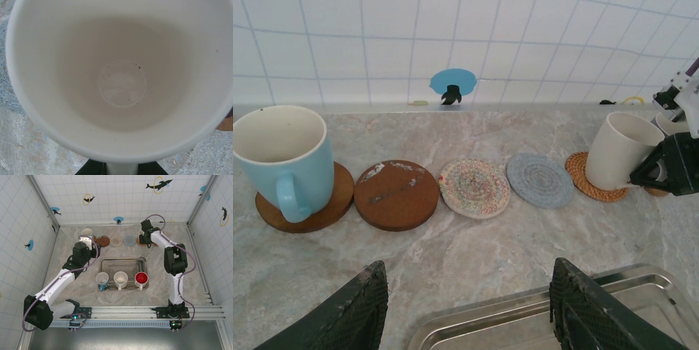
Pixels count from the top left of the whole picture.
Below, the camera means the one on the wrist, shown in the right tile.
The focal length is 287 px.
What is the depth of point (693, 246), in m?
0.42
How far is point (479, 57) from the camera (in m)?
0.51
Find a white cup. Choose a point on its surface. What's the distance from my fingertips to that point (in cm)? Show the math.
Where the fingertips would meet: pixel (469, 274), depth ~ 9.6 cm
White cup: pixel (622, 151), depth ~ 38.0 cm
Ahead = object depth - fingertip depth = 38.0 - 9.6 = 28.4 cm
Right of the fingertips ~ 21.0 cm
Down from the fingertips ~ -6.5 cm
Straight-line distance = sqrt(ahead**2 + right**2 + down**2) = sqrt(28.4**2 + 21.0**2 + (-6.5)**2) = 35.9 cm
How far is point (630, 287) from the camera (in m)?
0.36
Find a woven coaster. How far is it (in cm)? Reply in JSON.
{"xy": [588, 180], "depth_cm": 46.2}
